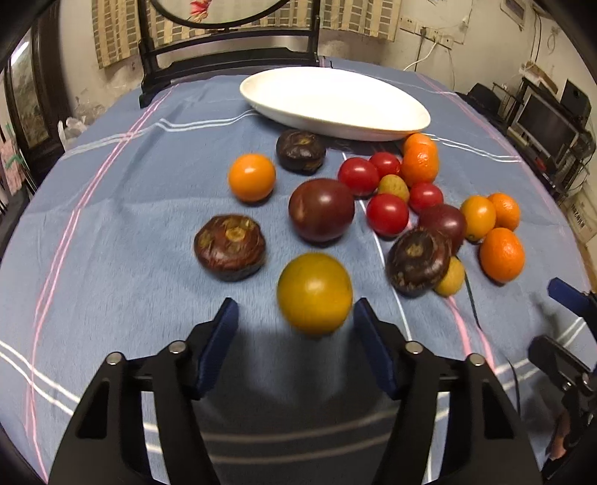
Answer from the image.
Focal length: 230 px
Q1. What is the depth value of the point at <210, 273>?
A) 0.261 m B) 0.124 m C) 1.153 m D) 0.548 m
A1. B

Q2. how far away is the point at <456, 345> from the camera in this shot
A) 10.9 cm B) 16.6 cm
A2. A

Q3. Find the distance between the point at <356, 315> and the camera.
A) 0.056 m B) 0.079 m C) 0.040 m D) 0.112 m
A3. D

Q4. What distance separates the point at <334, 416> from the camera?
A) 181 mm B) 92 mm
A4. B

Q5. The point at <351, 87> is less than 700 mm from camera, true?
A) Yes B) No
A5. A

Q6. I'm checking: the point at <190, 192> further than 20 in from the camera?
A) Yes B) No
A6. B

